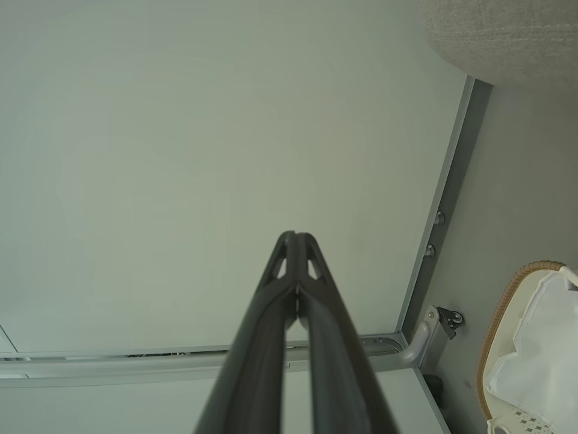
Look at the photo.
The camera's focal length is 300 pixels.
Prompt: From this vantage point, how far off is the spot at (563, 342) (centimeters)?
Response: 40.9 centimeters.

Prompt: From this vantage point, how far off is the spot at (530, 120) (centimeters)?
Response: 52.8 centimeters.

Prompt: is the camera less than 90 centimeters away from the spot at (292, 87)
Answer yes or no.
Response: Yes.

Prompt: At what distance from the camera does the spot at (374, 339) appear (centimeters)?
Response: 93.4 centimeters.

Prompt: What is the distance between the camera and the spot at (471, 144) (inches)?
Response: 26.9 inches.

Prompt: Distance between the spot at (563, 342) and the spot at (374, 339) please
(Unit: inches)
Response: 22.7 inches.

